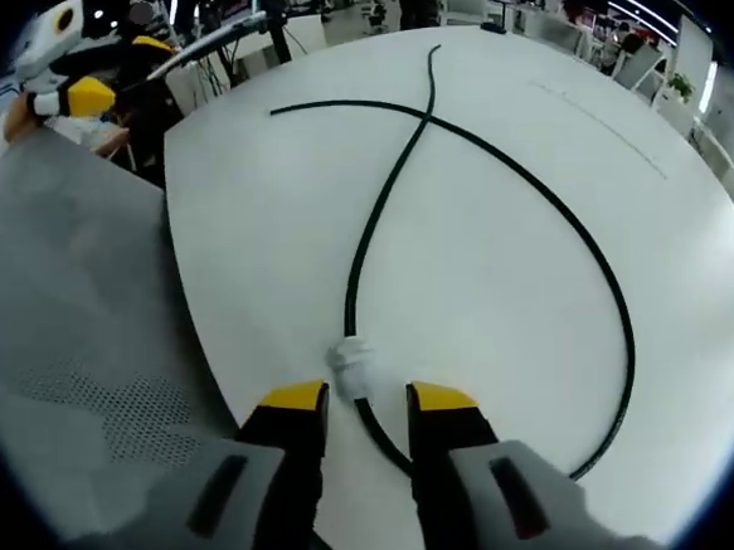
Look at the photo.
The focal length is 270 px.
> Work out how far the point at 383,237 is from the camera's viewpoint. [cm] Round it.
18 centimeters
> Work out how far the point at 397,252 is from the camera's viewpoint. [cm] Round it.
17 centimeters
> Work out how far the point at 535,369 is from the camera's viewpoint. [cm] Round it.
12 centimeters
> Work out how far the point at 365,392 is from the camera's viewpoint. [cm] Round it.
13 centimeters
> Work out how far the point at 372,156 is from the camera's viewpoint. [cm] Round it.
22 centimeters
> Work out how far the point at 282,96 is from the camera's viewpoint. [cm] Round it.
33 centimeters
